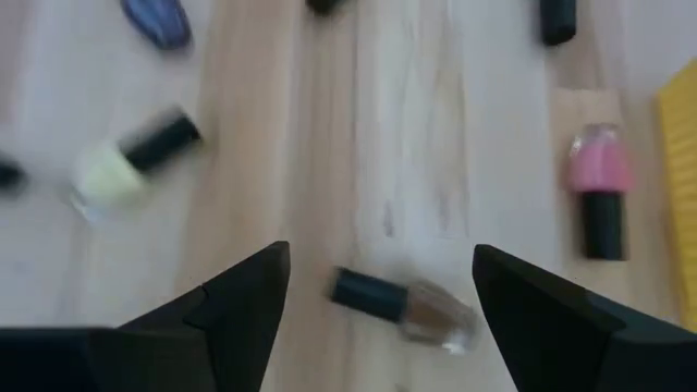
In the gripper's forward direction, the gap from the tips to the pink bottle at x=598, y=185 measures 2.2 inches.
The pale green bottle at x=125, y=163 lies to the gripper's left.
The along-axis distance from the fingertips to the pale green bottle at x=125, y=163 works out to 2.0 inches.
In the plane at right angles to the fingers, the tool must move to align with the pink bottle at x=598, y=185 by 4.0 inches to the right and 0.2 inches up.
